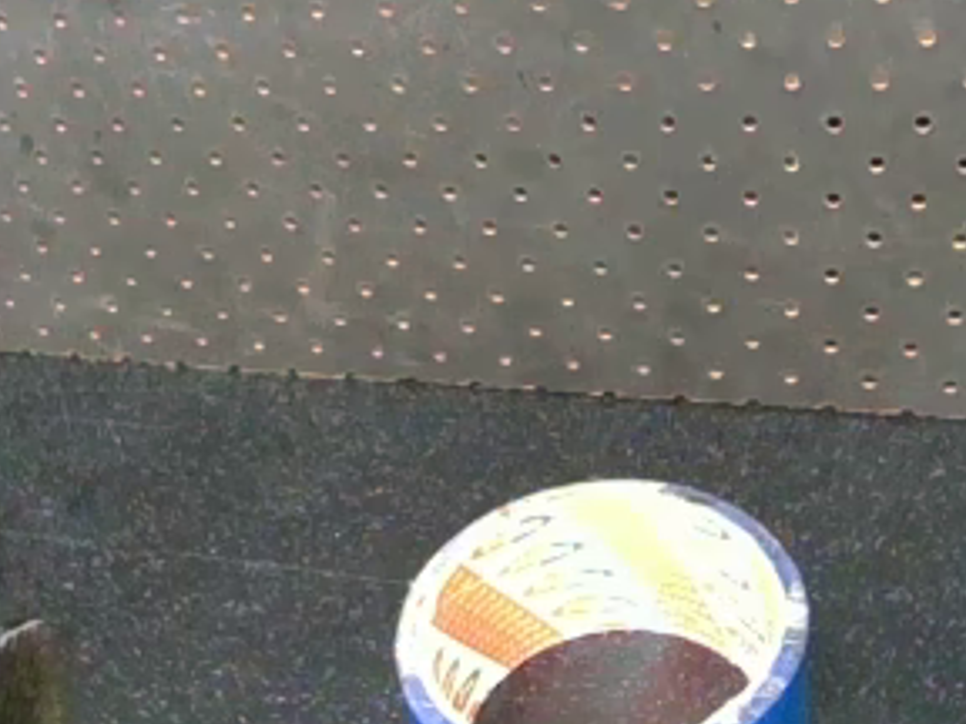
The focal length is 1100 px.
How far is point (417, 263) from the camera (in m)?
0.419
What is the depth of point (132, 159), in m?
0.432
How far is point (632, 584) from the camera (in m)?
0.293
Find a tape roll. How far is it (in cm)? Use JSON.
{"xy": [595, 558], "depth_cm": 28.4}
